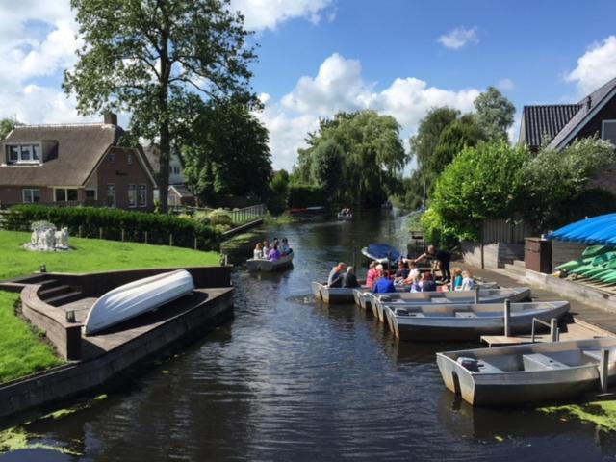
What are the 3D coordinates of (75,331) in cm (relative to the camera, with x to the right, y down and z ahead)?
(-498, 216, 1222)

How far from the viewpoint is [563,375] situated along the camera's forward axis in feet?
38.9

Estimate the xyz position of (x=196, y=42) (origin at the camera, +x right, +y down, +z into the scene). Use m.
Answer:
(-7.26, -12.29, 37.25)

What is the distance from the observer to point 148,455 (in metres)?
9.85

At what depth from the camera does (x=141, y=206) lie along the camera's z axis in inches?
1992

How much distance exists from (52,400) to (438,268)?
649 inches

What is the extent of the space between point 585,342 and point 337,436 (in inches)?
259

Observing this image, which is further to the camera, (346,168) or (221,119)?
(346,168)

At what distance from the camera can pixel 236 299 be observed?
909 inches

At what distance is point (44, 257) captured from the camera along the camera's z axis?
22.2 m

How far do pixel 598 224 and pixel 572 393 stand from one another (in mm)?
10782

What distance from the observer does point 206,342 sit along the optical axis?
17.0 meters

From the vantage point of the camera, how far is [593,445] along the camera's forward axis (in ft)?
33.3

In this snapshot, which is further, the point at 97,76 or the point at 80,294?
the point at 97,76

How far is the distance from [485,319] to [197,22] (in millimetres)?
28541

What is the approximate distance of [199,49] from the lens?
37250 millimetres

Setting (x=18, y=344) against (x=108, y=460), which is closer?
(x=108, y=460)

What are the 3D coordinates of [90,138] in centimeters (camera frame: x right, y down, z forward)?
(-1777, -761, 4669)

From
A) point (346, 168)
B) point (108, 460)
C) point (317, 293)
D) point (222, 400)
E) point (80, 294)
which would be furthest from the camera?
point (346, 168)

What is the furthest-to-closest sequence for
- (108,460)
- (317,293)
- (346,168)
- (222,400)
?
(346,168) → (317,293) → (222,400) → (108,460)

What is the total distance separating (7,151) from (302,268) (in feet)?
97.8

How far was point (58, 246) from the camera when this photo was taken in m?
24.5

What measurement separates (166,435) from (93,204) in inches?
1386
